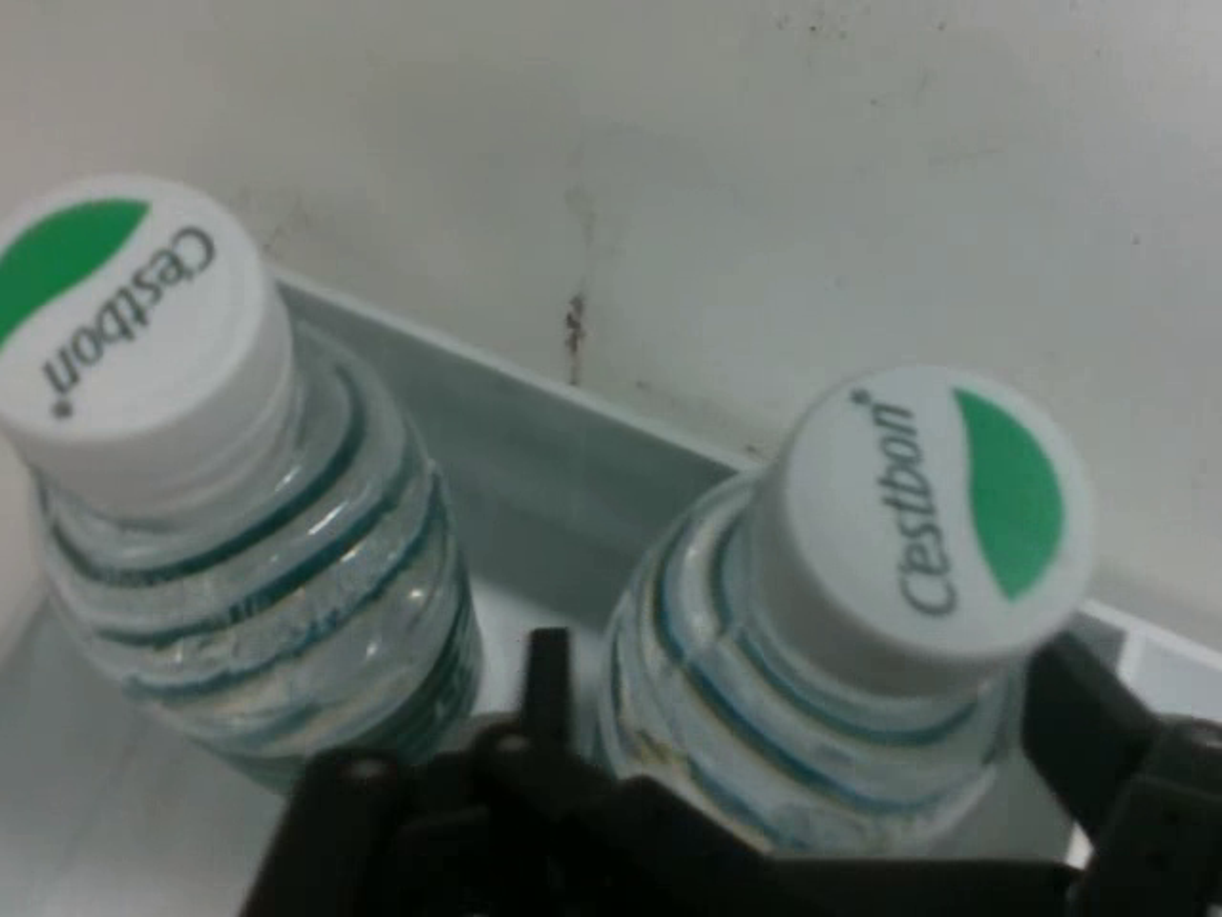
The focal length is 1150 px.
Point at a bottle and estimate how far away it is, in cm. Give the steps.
Pixel: (252, 558)
Edge pixels: (43, 530), (410, 424)
Size in pixels = √((410 − 43)² + (530 − 424)²) = 382 px
True size ≈ 5.0 cm
Distance = focal length × true size ÷ size in pixels = 1150 × 5.0 ÷ 382 = 15.1 cm
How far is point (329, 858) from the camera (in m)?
0.110
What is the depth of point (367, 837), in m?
0.113
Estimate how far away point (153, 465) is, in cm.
12.0
